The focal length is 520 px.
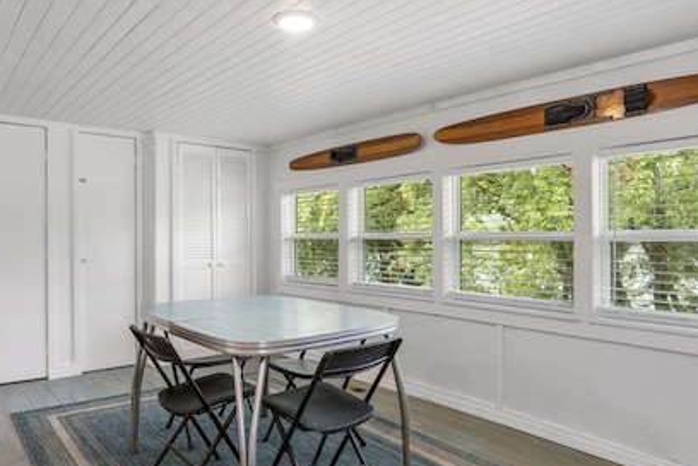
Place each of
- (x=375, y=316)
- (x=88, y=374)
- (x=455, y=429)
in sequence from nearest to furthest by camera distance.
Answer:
(x=375, y=316) → (x=455, y=429) → (x=88, y=374)

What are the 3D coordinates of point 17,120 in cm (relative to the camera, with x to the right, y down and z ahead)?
(-288, -97, 427)

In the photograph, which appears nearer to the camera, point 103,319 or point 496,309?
point 496,309

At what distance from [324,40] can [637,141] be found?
1.84 m

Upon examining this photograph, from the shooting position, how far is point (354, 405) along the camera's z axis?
8.30 feet

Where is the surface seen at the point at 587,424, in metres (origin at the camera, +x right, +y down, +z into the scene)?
(1.41, 1.14, 3.22)

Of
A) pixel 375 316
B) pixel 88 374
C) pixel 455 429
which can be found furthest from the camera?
pixel 88 374

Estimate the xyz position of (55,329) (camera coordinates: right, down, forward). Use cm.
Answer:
(-266, 87, 449)

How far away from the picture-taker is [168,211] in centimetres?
507

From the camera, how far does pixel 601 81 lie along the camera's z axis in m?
3.16

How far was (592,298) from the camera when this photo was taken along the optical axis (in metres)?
3.21

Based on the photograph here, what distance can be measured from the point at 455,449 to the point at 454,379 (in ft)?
2.66

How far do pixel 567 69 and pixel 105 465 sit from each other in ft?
11.7

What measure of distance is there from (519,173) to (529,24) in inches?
50.9

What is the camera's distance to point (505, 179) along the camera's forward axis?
376cm

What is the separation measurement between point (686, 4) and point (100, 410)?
424cm

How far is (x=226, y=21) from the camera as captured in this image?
2.41 meters

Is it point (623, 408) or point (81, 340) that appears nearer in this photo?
point (623, 408)

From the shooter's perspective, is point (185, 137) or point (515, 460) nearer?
point (515, 460)

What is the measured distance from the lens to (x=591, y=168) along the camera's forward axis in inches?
126

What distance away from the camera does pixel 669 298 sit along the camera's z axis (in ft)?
9.85

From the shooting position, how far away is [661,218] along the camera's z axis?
9.94 ft

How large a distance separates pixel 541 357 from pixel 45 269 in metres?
4.12
